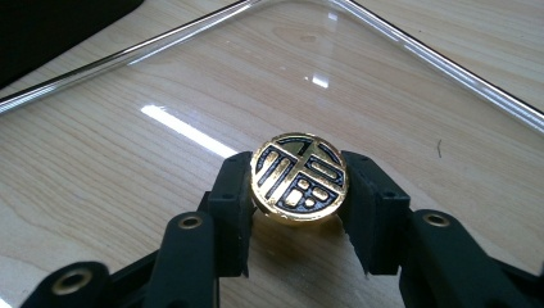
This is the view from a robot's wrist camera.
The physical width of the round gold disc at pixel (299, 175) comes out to thirty millimetres.
